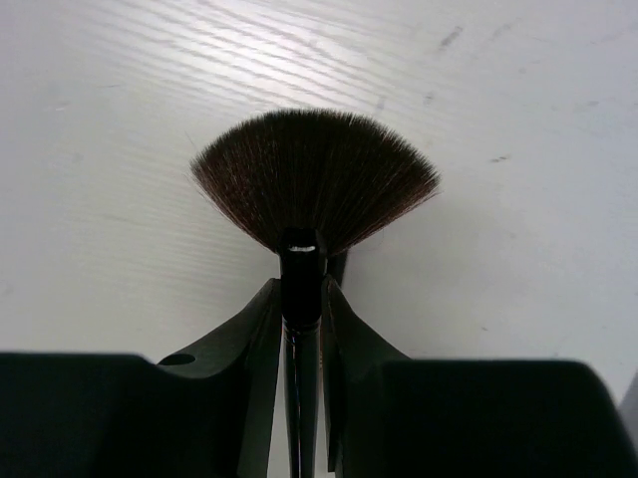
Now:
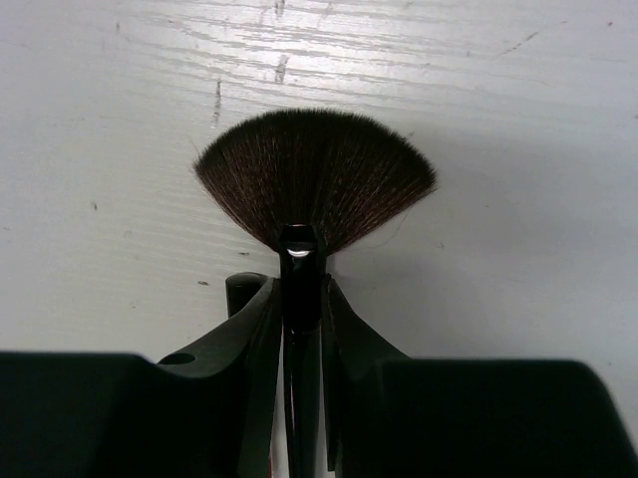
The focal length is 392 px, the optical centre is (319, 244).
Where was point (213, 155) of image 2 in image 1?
moved
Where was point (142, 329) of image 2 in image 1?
hidden
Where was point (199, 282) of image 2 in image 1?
hidden
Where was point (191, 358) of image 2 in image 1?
on the gripper
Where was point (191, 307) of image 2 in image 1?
hidden
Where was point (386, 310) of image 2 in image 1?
[474, 285]
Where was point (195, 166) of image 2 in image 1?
moved
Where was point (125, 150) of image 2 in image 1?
hidden
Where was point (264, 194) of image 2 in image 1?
moved
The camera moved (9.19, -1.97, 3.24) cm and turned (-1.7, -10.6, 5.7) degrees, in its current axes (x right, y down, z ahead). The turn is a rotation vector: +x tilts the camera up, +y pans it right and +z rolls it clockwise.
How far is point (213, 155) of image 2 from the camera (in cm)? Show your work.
In image 1: it moved, so can't triangulate
Estimated depth ≈ 13.9 cm
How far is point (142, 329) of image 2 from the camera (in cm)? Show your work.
In image 1: hidden, so can't triangulate
Estimated depth ≈ 16.7 cm
